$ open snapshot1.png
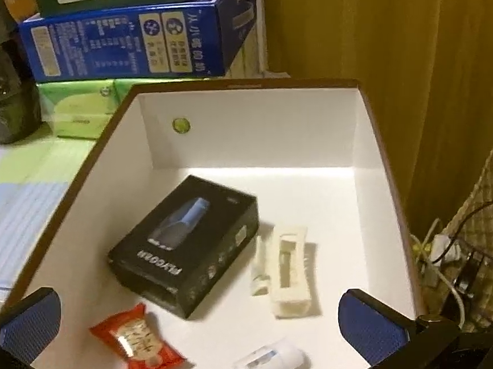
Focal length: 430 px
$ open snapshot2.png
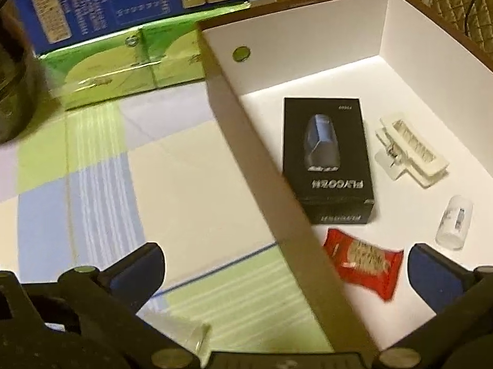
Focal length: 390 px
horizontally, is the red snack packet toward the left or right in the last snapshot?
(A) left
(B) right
B

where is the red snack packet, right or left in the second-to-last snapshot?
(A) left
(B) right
A

